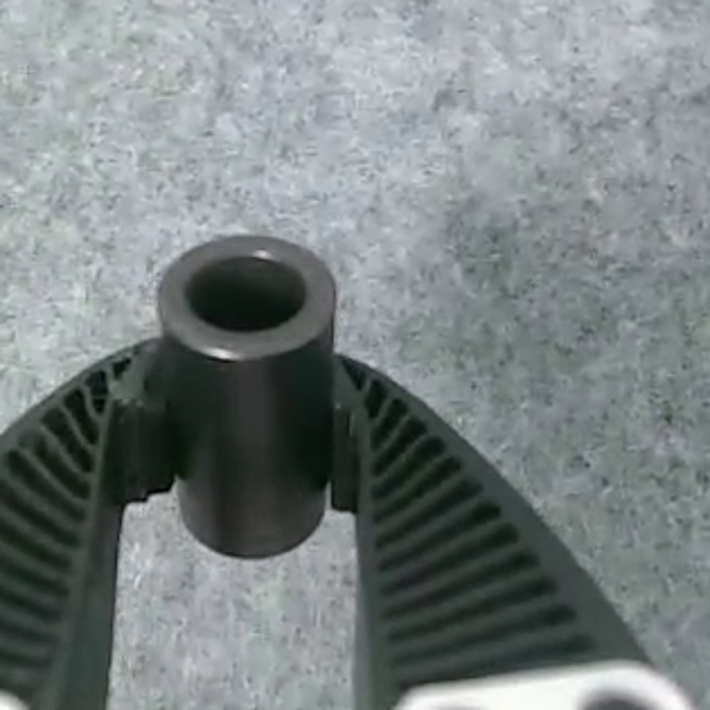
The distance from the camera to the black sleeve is 11 centimetres.
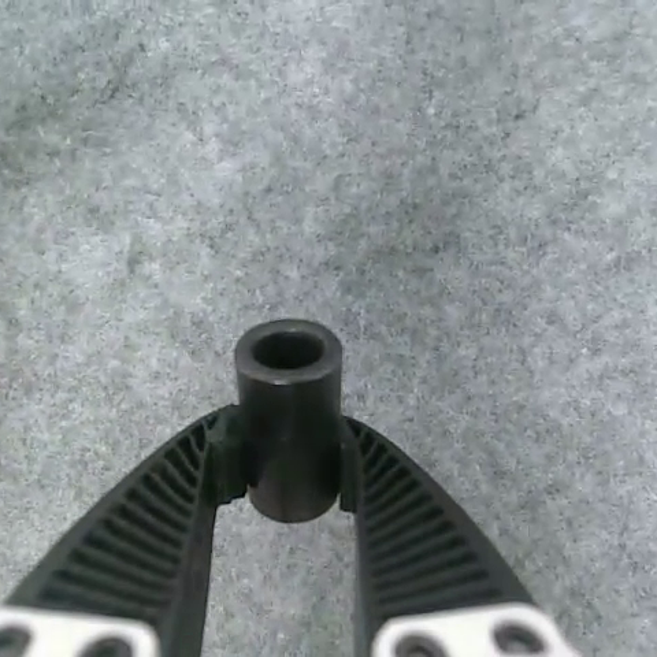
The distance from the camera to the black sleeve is 11 centimetres.
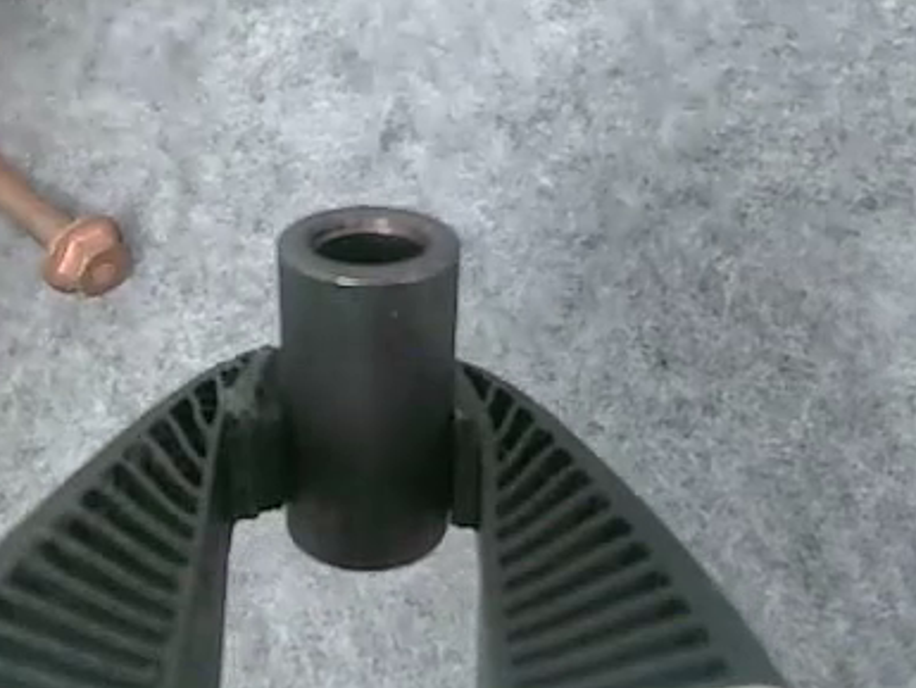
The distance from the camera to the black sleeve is 10 centimetres.
